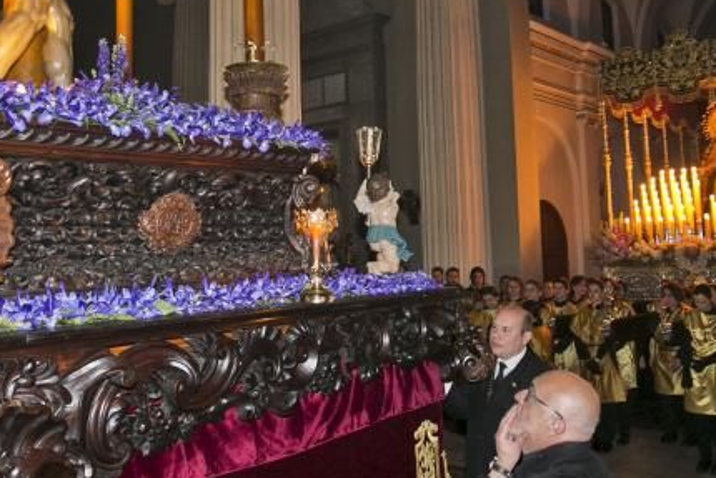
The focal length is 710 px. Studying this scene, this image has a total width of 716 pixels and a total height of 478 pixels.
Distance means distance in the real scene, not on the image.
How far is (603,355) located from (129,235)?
6069mm

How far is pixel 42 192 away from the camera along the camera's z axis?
107 inches

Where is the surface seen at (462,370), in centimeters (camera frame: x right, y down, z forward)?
(55, 68, 391)

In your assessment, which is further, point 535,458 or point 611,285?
point 611,285

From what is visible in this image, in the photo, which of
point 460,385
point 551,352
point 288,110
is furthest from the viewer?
point 551,352

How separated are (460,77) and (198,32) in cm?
588

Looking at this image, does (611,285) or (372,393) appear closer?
(372,393)

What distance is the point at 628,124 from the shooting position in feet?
49.2

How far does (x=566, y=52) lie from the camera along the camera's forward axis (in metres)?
14.8

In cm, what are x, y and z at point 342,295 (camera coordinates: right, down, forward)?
(-8, 25, 335)

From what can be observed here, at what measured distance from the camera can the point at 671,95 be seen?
13.5m

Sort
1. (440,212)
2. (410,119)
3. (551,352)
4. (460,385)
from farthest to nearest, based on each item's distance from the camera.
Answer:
1. (410,119)
2. (440,212)
3. (551,352)
4. (460,385)

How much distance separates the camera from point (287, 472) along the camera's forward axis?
3.08 meters

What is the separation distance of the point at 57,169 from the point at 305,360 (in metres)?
1.23

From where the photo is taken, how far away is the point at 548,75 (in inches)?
572

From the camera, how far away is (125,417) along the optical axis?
225cm

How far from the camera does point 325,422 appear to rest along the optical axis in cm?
324

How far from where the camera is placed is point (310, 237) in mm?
3601

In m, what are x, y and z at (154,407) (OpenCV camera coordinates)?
(-0.65, 0.52, 2.33)

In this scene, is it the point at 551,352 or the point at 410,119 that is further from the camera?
the point at 410,119

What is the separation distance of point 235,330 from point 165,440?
43cm

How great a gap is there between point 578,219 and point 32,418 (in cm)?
1424

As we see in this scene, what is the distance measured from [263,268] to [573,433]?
1.70m
